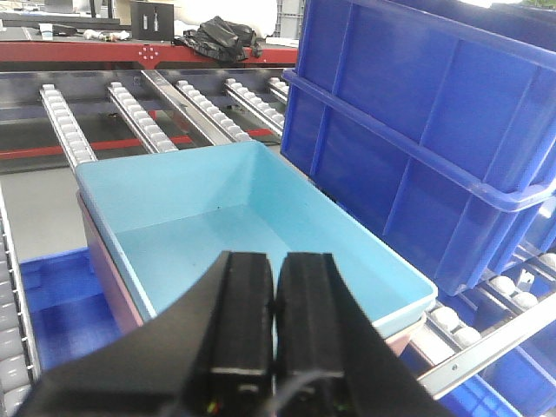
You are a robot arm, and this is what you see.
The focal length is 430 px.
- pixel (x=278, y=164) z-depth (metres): 0.562
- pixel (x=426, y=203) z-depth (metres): 0.593
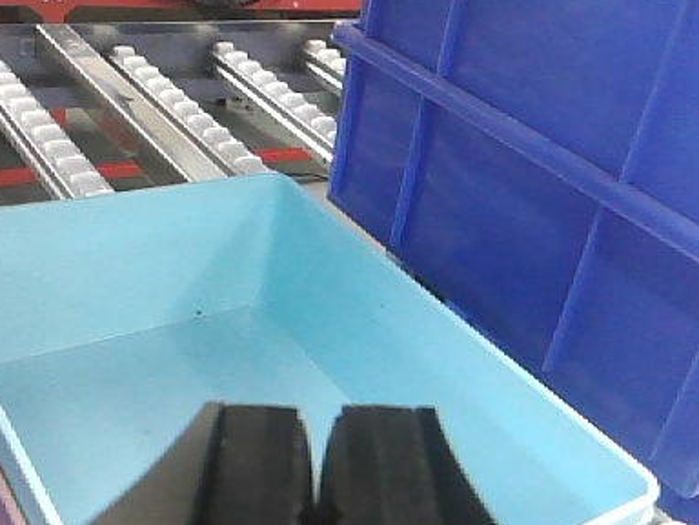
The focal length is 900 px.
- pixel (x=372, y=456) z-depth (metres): 0.101
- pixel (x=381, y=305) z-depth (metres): 0.525
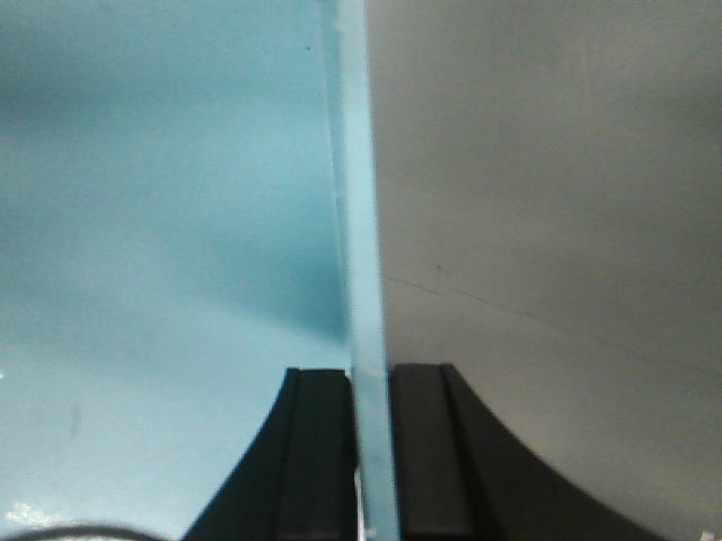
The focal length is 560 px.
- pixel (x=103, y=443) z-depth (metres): 0.187
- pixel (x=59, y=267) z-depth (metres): 0.183
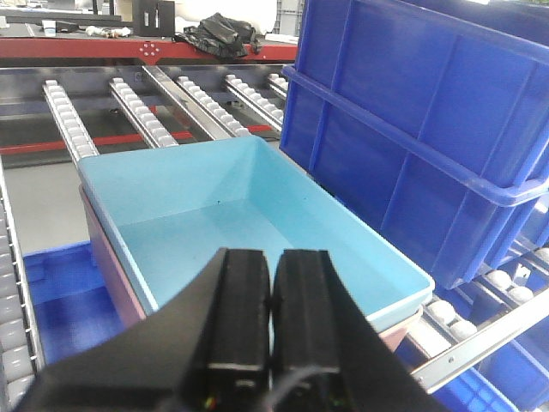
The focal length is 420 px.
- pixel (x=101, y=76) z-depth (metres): 1.013
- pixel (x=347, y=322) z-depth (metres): 0.085
